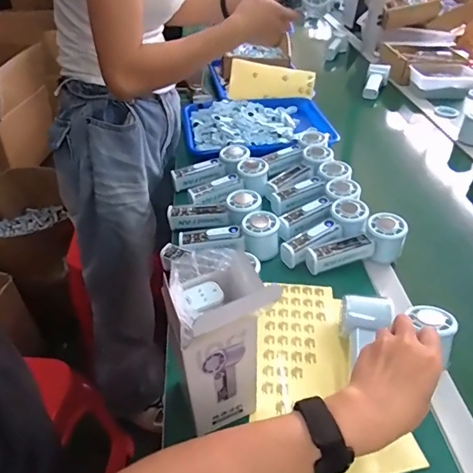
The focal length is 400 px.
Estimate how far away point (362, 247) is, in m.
0.591
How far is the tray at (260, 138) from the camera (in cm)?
92.1
